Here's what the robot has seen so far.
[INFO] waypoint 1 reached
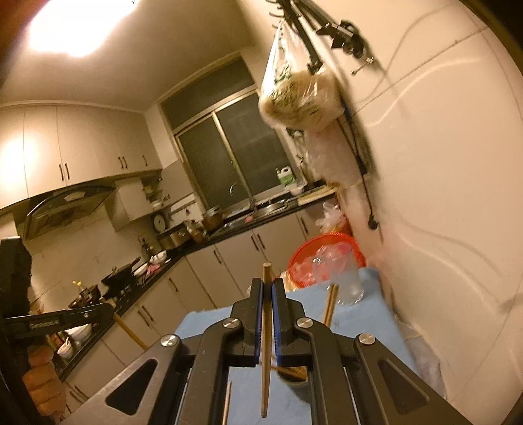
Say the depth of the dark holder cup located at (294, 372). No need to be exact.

Depth: 27 centimetres.

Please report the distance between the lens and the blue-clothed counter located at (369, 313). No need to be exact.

Roughly 40 centimetres from the viewpoint.

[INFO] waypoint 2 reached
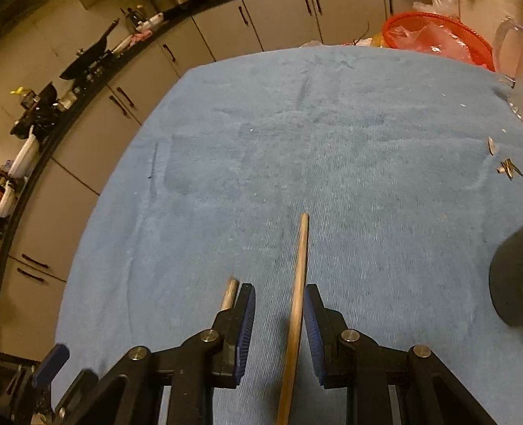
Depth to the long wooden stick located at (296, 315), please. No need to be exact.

15 centimetres, roughly.

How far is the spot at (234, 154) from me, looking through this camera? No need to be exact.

Approximately 24 centimetres.

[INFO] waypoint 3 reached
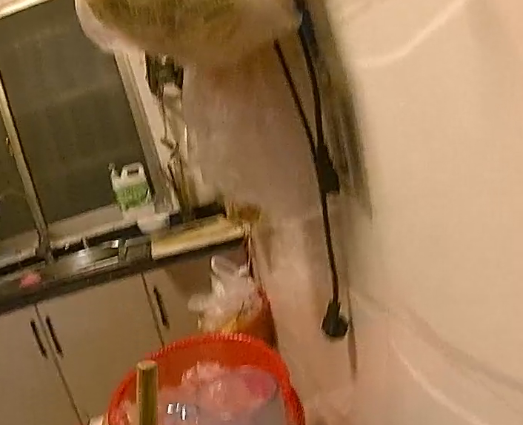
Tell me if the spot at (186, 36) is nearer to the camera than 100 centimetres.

Yep.

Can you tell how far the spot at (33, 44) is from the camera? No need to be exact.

Looks like 181 centimetres.

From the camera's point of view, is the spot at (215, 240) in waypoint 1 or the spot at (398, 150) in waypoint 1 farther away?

I think the spot at (215, 240) in waypoint 1.

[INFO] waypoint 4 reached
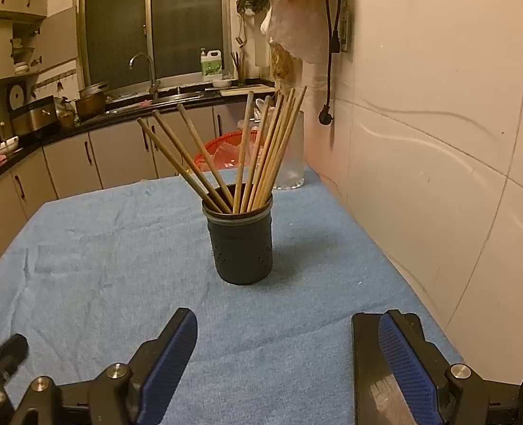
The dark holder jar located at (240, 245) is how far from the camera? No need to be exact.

32 centimetres from the camera.

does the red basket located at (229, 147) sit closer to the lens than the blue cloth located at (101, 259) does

Nope.

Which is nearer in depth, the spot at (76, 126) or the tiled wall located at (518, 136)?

It's the tiled wall located at (518, 136).

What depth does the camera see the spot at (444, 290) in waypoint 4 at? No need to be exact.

The depth is 38 centimetres.

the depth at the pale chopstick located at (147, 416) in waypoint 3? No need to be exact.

The depth is 10 centimetres.

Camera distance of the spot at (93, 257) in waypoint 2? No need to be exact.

25 centimetres, roughly.

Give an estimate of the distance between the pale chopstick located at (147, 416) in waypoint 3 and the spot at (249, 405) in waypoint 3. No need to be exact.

My estimate is 27 centimetres.

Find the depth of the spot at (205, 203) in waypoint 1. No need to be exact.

Somewhere near 226 centimetres.

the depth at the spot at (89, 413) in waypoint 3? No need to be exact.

Somewhere near 137 centimetres.

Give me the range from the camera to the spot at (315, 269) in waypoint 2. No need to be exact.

Somewhere near 16 centimetres.

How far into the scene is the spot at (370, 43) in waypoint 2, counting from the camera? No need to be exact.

It's about 51 centimetres away.

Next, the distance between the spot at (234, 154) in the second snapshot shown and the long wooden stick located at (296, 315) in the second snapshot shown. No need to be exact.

17 centimetres or so.

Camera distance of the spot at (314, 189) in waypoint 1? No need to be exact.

About 173 centimetres.

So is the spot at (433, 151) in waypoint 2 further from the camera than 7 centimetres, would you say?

Yep.

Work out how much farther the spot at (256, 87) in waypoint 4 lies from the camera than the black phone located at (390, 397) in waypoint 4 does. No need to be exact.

Around 137 centimetres deeper.

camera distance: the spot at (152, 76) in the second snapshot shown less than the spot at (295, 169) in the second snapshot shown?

Nope.

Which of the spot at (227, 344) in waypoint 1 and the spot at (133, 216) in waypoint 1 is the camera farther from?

the spot at (133, 216) in waypoint 1

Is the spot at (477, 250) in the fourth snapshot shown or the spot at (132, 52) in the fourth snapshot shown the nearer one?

The spot at (477, 250) in the fourth snapshot shown.

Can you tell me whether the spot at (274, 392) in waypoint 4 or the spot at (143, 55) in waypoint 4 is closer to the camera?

I'd say the spot at (274, 392) in waypoint 4.

